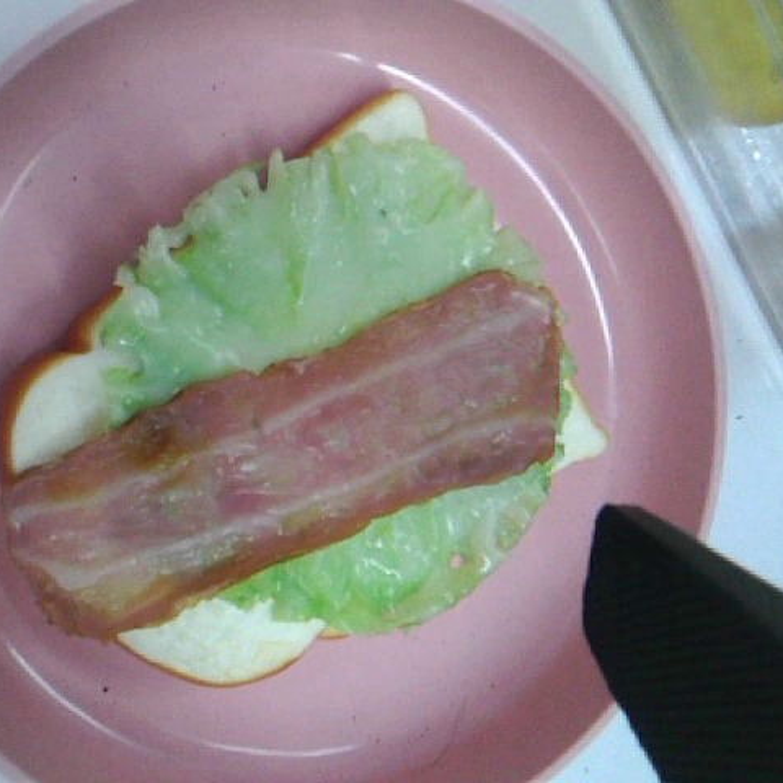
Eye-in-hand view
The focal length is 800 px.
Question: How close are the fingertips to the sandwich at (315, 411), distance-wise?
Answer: 2.5 in

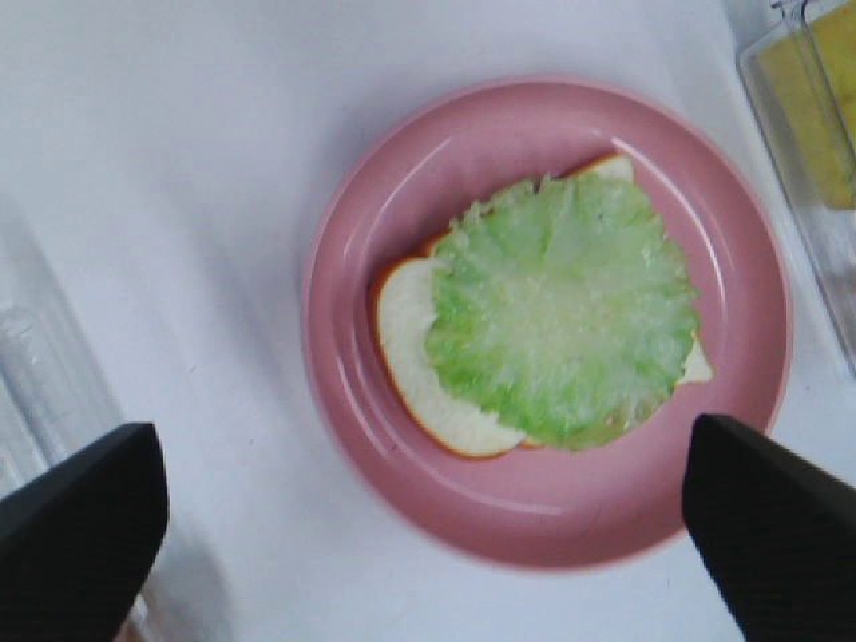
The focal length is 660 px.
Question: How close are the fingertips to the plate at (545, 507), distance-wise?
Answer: 7.5 in

